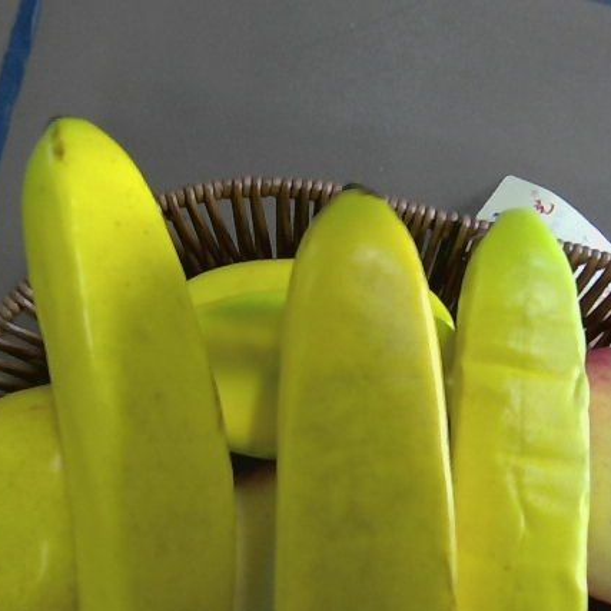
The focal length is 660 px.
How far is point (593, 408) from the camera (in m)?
0.18
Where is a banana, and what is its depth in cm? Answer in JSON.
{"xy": [365, 564], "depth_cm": 12.5}
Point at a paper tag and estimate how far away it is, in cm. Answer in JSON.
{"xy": [515, 192], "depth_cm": 26.3}
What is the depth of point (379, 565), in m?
0.12
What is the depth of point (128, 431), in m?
0.15
